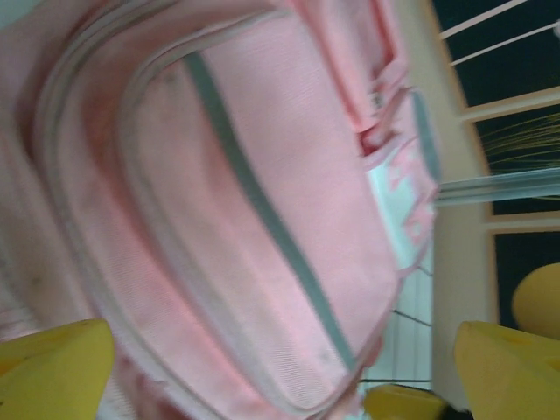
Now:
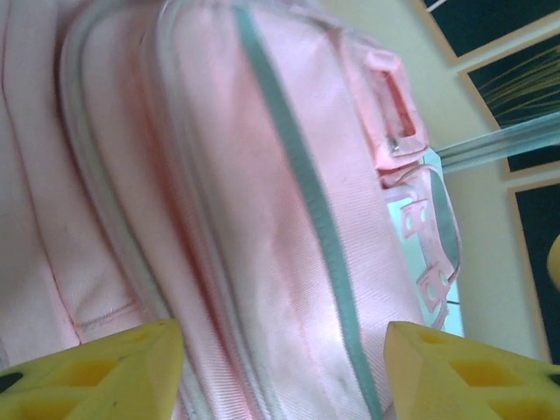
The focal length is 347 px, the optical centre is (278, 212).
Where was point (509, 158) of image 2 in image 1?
[494, 203]
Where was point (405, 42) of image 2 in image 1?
[427, 86]
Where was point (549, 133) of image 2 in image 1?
[531, 186]
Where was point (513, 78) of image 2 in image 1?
[511, 133]
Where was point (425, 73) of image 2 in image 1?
[438, 115]
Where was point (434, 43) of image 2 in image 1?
[451, 91]
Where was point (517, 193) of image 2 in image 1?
[496, 235]
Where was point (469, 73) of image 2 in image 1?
[475, 123]
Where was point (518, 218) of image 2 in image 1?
[493, 257]
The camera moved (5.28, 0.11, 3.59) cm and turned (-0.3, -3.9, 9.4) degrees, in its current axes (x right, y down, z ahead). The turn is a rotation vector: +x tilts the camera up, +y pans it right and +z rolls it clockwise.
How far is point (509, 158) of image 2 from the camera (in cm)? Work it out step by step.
Same point in image 1: (494, 203)
Lens distortion: small
With the camera's turn undone = (494, 203) rotated by (0.3, 3.9, -9.4) degrees = (523, 162)
Disparity in x = 523 − 509 = 14 px
Pixels from centre = 523 − 278 = 245 px
Depth = (focal length × move right − pixels from centre × move ahead) / disparity = (347 × 5.28 − 245 × 3.59) / 14 = (1832.16 − 879.55) / 14 = 952.61 / 14 = 68.0 cm
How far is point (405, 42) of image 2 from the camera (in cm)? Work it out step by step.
Same point in image 1: (427, 86)
Lens distortion: small
With the camera's turn undone = (427, 86) rotated by (0.3, 3.9, -9.4) degrees = (432, 55)
Disparity in x = 432 − 405 = 27 px
Pixels from centre = 432 − 278 = 154 px
Depth = (focal length × move right − pixels from centre × move ahead) / disparity = (347 × 5.28 − 154 × 3.59) / 27 = (1832.16 − 552.86) / 27 = 1279.3 / 27 = 47.4 cm
